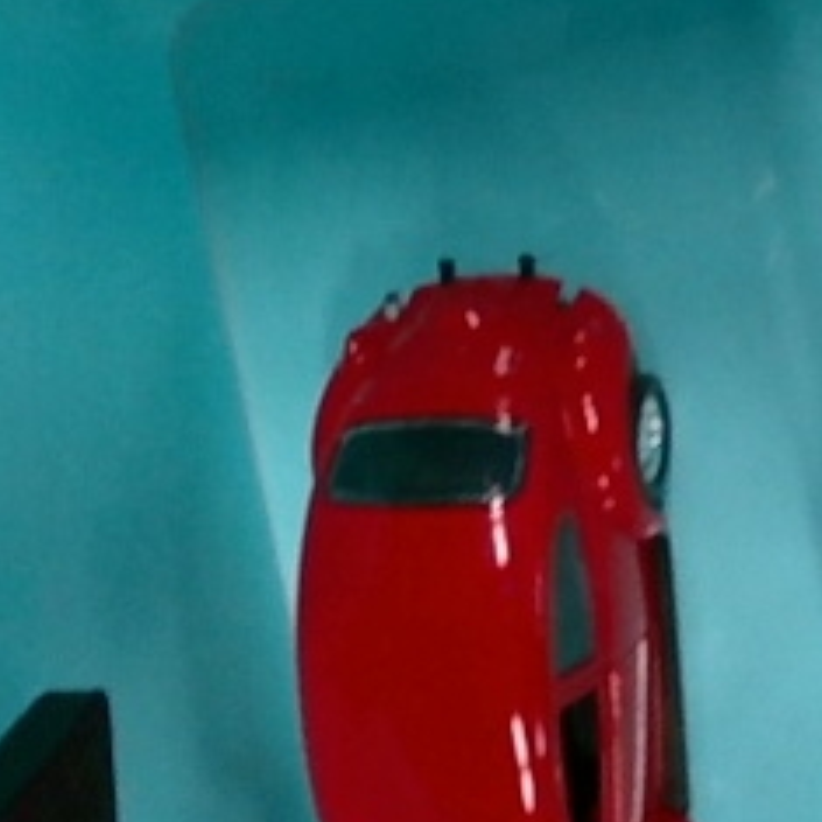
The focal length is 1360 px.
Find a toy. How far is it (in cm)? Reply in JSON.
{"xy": [487, 645], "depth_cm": 16.1}
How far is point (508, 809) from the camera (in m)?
0.161
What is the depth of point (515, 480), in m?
0.162
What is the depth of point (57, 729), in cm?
13.7
